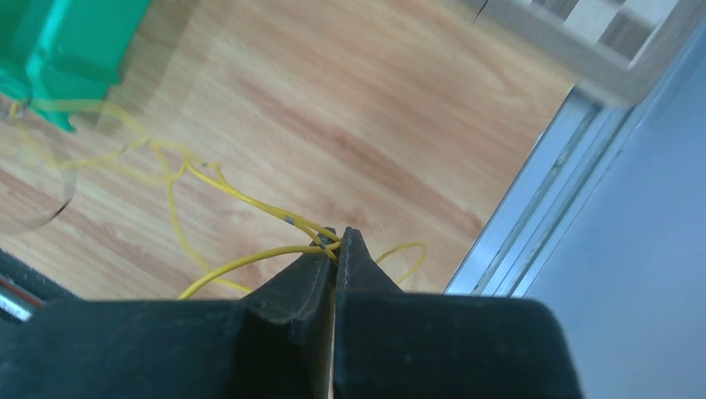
Operator: What's the camera depth reading for the point at (185,53)?
Robot: 0.321 meters.
Operator: Would you say the point at (636,255) is behind the point at (312,76), depth-wise, from the camera's view? Return a boolean.
Robot: False
Operator: Between the point at (544,32) and the point at (208,258), how much farther out is the latter?
Robot: 0.054 meters.
Operator: Please give distance of the point at (312,76) from the point at (407,51).
Robot: 0.085 meters.
Operator: How much distance separates the camera from the point at (484,83)?
Robot: 0.304 meters.
Operator: Distance of the point at (484,83) relative to the point at (636,255)?
Robot: 0.173 meters.
